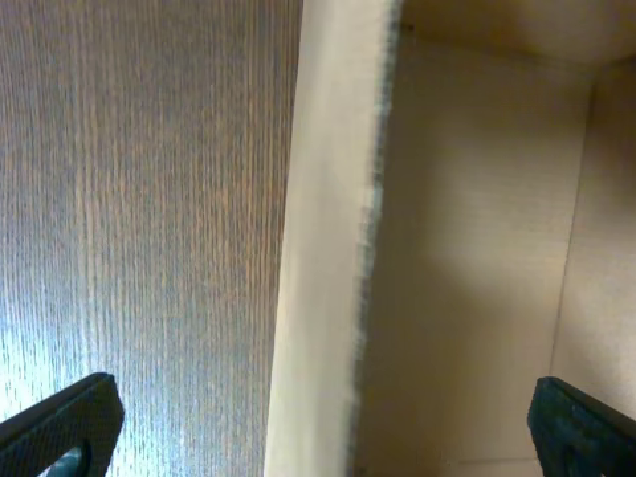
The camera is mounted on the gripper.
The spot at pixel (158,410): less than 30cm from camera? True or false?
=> True
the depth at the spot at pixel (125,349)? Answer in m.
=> 0.181m.
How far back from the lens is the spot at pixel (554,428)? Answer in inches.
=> Maybe 3.3in.
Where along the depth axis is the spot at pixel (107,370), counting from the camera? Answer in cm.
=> It's roughly 18.1cm from the lens.
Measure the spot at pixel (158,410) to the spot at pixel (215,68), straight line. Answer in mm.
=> Just about 145mm.
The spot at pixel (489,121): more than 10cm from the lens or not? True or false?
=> True
